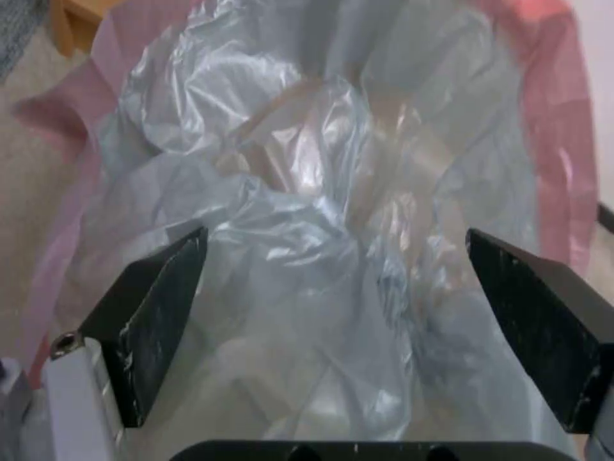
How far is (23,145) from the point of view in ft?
1.156

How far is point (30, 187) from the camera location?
34.3 centimetres

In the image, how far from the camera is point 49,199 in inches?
13.73

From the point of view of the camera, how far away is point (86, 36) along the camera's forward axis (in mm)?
395

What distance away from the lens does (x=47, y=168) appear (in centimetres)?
35.6

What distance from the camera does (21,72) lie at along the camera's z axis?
0.374m

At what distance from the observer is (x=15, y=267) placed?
1.039 ft

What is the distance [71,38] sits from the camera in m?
0.394
